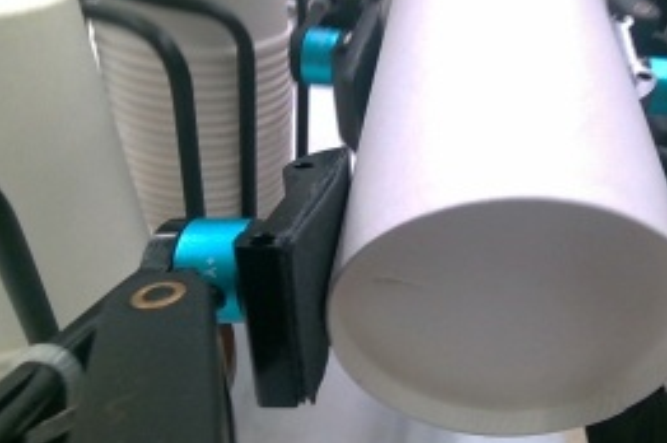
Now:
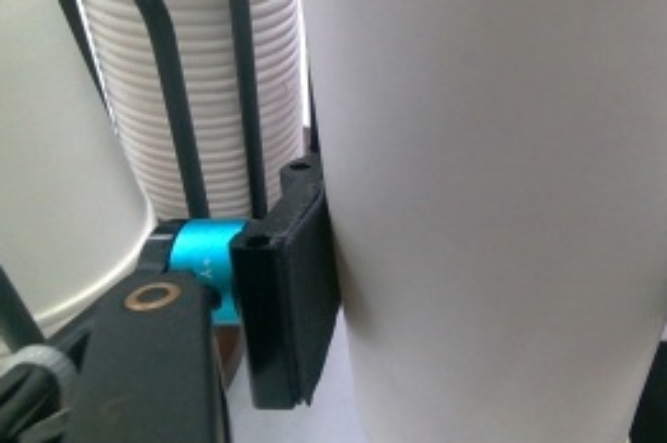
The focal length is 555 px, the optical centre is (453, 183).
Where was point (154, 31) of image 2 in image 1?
[173, 82]
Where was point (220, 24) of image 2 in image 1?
[227, 77]
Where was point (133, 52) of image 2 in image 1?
[148, 100]
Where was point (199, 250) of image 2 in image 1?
on the gripper
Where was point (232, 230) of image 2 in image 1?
on the gripper
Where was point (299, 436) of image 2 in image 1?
out of view
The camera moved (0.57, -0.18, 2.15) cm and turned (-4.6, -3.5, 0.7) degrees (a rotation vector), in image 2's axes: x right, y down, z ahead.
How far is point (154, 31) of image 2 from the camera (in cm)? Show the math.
Match in image 1: (173, 82)
Lens distortion: small
Corrected for the turn = (173, 82) rotated by (4.6, 3.5, -0.7) degrees = (208, 42)
Disparity in x = 208 - 154 = 54 px
Pixels from centre = 208 - 453 = -245 px
Depth = (focal length * move right - pixels from centre * move ahead) / disparity = (555 * 0.57 - (-245) * 2.15) / 54 = (316.35 - (-526.75)) / 54 = 843.1 / 54 = 15.6 cm
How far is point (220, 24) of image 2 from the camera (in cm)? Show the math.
Match in image 1: (227, 77)
Lens distortion: small
Corrected for the turn = (227, 77) rotated by (4.6, 3.5, -0.7) degrees = (260, 36)
Disparity in x = 260 - 220 = 40 px
Pixels from centre = 260 - 453 = -193 px
Depth = (focal length * move right - pixels from centre * move ahead) / disparity = (555 * 0.57 - (-193) * 2.15) / 40 = (316.35 - (-414.95)) / 40 = 731.3 / 40 = 18.3 cm
